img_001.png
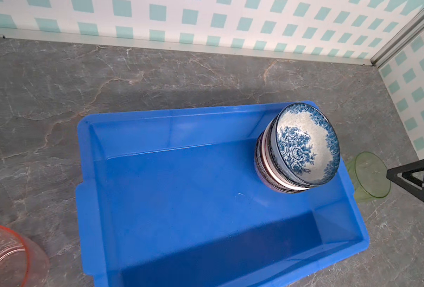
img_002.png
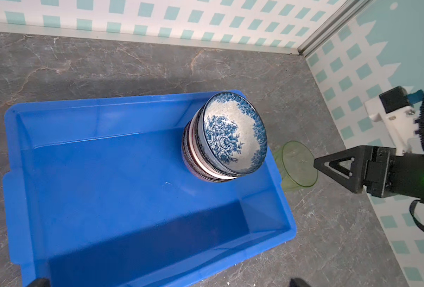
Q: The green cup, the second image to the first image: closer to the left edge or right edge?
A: Right edge.
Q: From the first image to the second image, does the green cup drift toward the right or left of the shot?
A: Left.
